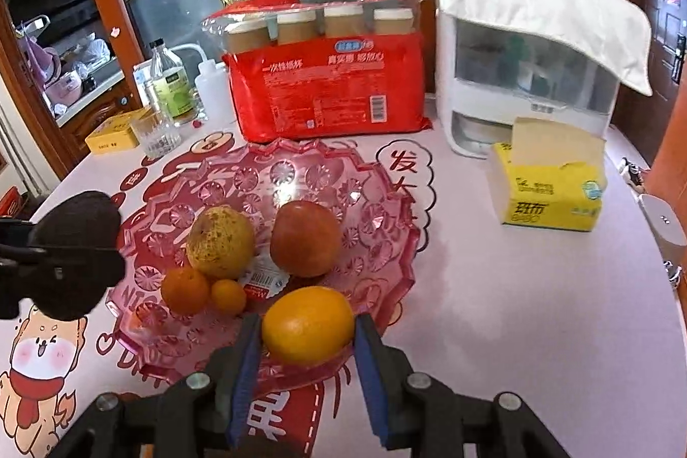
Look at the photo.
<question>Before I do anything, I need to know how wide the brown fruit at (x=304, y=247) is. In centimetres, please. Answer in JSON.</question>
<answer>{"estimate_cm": 6.1}</answer>
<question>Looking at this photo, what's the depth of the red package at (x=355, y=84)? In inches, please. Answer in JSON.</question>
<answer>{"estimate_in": 15.1}</answer>
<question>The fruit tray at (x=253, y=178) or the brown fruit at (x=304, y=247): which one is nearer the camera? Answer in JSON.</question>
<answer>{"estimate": "brown fruit"}</answer>
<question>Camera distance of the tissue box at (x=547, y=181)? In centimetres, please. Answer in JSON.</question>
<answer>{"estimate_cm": 25.5}</answer>
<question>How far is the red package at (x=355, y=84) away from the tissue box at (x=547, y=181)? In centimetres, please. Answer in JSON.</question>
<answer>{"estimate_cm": 27.5}</answer>
